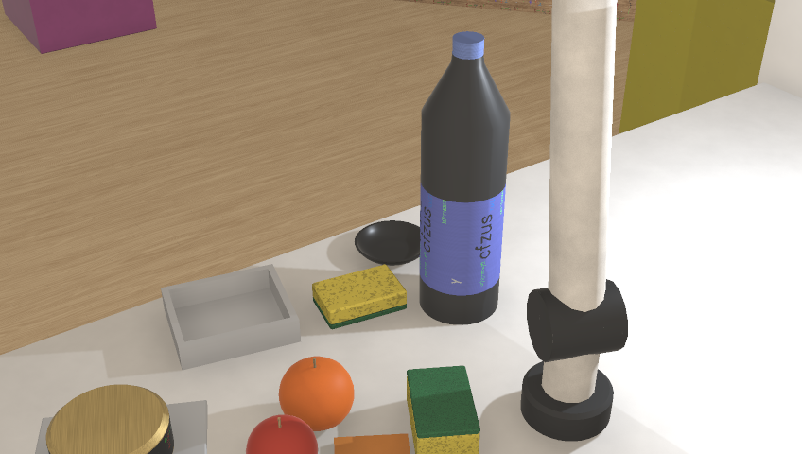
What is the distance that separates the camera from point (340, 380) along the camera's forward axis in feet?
2.911

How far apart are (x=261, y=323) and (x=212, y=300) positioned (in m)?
0.072

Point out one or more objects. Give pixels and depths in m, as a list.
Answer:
- bowl (389, 242): 1.172 m
- tray (230, 316): 1.053 m

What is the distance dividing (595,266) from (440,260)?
219 mm

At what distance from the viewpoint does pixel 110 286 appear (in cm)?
253.3

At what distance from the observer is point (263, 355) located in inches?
39.50

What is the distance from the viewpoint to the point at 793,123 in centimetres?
144.6

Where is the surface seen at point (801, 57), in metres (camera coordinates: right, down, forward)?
(0.620, -0.263, 1.497)

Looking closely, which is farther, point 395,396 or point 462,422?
point 395,396

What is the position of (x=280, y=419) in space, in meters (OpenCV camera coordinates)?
(-0.104, 0.165, 0.830)

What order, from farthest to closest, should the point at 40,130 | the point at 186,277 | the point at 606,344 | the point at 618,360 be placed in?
1. the point at 40,130
2. the point at 186,277
3. the point at 618,360
4. the point at 606,344

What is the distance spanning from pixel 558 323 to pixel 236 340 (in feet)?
1.124

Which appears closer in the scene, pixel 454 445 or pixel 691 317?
pixel 454 445

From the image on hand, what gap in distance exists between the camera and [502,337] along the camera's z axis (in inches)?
40.43

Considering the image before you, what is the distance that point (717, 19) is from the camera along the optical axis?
7.356 feet

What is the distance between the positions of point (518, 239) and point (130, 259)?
5.580ft

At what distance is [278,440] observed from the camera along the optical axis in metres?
0.825

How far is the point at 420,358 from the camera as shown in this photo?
0.998 meters
